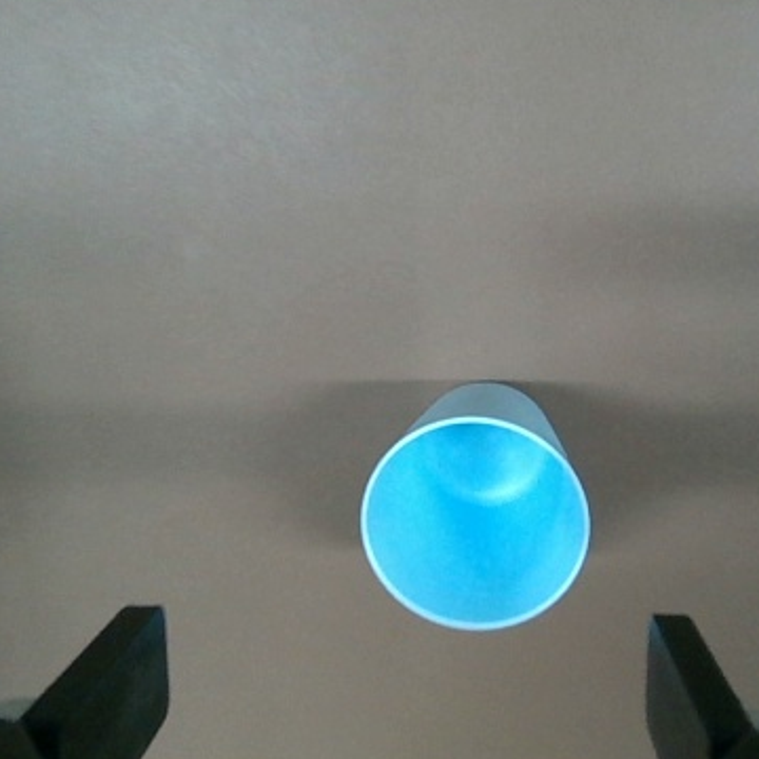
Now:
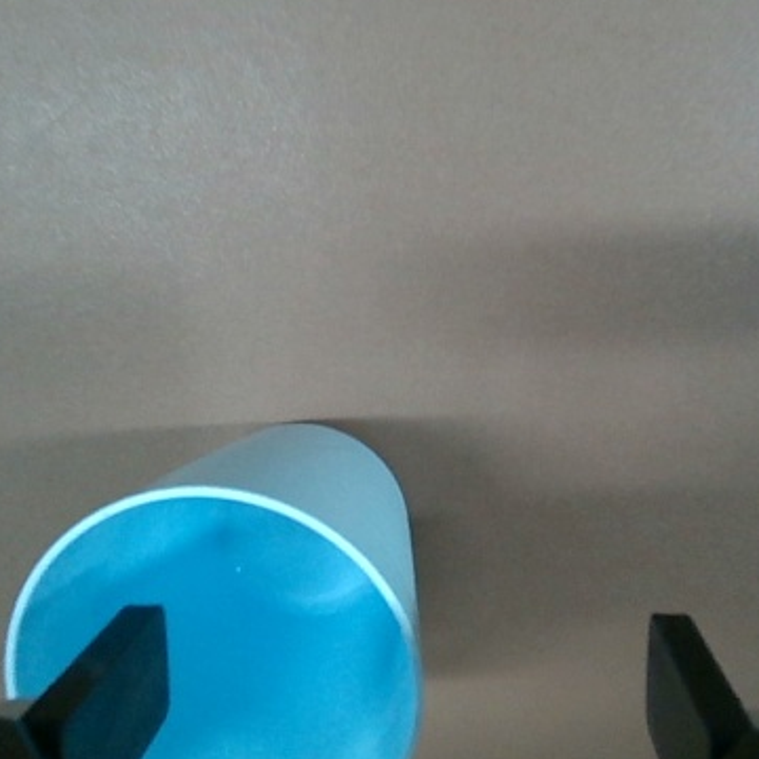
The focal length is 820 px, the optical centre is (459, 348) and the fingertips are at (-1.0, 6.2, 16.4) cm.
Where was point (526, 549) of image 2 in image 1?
[641, 458]
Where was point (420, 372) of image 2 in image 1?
[567, 337]
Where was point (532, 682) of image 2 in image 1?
[644, 545]
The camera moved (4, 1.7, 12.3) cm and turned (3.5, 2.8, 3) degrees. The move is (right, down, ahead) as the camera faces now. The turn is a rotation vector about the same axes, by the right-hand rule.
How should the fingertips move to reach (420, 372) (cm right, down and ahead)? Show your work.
Match in image 1: (567, 337)
Lens distortion: small
With the camera's turn undone = (567, 337) rotated by (-3.5, -2.8, -3) degrees = (527, 382)
Parallax in x = 527 - 420 = 107 px
Pixels from centre = 527 - 459 = 68 px
Depth = (focal length · move right - pixels from centre · move ahead) / parallax = (820 · 4 - 68 · 12.3) / 107 = (3280 - 836.4) / 107 = 2443.6 / 107 = 22.8 cm
Right of the camera = (x - centre x) · depth / focal length = (420 - 459) · 22.8 / 820 = -1.1 cm
Down from the camera = (y - centre y) · depth / focal length = (372 - 348) · 22.8 / 820 = 0.7 cm
From the fingertips = (right, down, depth) - fingertips = (-1.1, 0.7, 22.8) - (-1.0, 6.2, 16.4) = (-0.1, -5.5, 6.4) cm
Between the fingers? no
